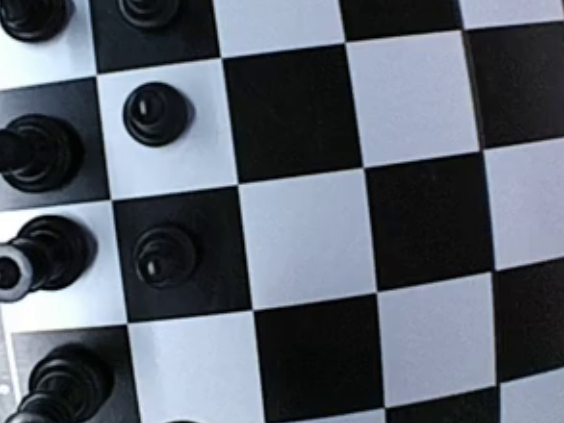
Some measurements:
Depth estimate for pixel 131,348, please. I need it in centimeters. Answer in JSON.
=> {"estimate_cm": 16.0}
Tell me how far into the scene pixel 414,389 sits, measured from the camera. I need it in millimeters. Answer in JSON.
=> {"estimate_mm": 168}
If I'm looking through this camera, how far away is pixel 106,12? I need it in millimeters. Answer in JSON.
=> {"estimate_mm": 154}
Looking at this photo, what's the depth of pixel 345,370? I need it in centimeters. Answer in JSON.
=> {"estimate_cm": 16.5}
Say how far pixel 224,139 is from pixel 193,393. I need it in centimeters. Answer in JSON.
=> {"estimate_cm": 6.5}
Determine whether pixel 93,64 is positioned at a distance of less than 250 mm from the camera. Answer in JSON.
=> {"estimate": true}
